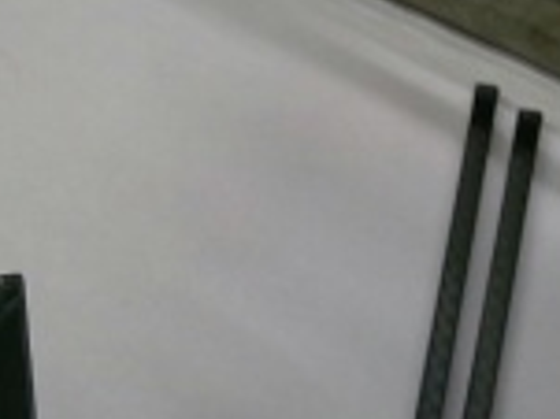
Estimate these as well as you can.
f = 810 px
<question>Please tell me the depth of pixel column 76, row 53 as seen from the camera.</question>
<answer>about 0.223 metres</answer>
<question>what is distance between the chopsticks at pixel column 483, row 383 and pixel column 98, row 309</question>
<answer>about 0.084 metres</answer>
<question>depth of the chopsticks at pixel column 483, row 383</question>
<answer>about 0.157 metres</answer>
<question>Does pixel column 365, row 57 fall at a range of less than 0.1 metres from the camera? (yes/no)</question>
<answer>no</answer>
